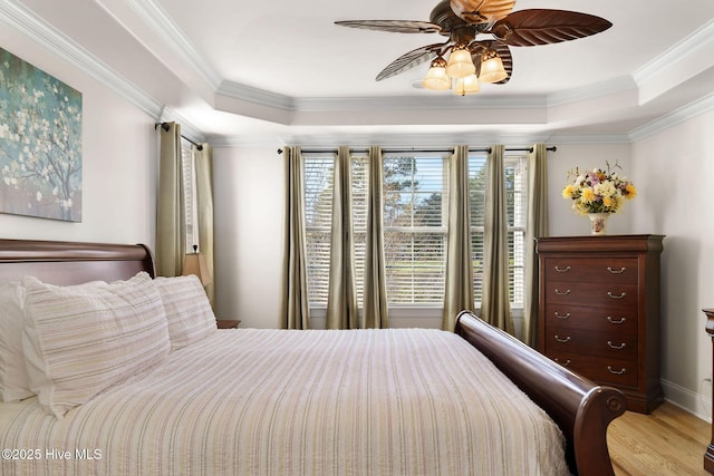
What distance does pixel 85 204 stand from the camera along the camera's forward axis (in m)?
2.71

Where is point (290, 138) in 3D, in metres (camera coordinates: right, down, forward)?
(-0.66, -0.98, 4.54)

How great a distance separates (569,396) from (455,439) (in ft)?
1.28

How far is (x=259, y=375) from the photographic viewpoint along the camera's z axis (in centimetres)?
187

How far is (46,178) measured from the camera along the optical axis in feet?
7.72

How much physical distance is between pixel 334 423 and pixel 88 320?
3.22 ft

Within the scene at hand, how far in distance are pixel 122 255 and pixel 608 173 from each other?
428 cm

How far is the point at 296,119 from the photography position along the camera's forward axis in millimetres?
4125

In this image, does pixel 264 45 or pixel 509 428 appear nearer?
pixel 509 428

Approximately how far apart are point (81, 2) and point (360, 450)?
2231 millimetres

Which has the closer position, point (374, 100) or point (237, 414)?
point (237, 414)

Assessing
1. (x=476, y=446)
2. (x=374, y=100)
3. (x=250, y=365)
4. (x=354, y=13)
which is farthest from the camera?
(x=374, y=100)

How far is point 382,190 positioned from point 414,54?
7.25ft

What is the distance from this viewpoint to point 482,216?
4570 millimetres

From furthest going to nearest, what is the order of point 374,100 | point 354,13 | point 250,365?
point 374,100
point 354,13
point 250,365

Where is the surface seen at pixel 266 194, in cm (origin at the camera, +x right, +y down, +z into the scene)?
(-91, -44, 460)

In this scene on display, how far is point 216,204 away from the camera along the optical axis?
4.59 metres

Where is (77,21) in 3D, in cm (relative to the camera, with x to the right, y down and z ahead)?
(-137, -106, 224)

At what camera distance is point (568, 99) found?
3.93 meters

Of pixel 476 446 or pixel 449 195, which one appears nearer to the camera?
pixel 476 446

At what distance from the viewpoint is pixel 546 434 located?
1.42m

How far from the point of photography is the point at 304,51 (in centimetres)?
311

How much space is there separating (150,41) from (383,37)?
1383 mm
